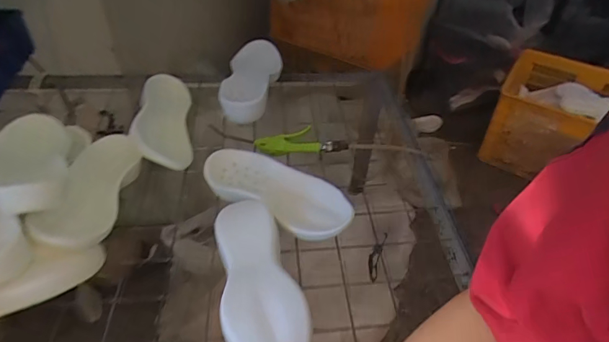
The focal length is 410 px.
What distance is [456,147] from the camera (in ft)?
6.074

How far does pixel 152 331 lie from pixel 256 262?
0.591m

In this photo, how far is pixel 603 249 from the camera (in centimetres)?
21.3

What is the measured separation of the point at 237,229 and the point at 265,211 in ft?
0.191

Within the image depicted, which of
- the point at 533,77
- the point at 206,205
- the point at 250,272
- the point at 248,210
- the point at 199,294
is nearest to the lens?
the point at 250,272

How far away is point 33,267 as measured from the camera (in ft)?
1.800

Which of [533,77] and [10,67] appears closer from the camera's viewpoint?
[10,67]

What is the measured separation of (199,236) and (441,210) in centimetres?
73.3

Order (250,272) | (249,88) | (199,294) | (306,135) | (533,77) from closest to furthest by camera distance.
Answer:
(250,272)
(306,135)
(249,88)
(199,294)
(533,77)

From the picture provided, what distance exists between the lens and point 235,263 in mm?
600

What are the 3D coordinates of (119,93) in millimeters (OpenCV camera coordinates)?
(-468, -197, 1047)

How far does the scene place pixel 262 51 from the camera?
1.042 metres

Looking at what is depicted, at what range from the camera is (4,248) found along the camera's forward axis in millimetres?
533

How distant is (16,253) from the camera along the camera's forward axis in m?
0.539

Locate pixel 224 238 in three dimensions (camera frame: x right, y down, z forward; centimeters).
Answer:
(-11.8, 10.0, 61.5)

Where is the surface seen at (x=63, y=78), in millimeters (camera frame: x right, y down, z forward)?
(-580, -222, 997)

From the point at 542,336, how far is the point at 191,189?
3.245 ft

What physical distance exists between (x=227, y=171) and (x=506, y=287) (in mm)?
553

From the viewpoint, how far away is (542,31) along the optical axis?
6.061 ft

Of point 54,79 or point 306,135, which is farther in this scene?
point 54,79

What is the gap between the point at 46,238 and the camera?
56.4cm

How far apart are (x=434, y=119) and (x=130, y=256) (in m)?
1.527

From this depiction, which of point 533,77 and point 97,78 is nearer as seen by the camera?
point 97,78
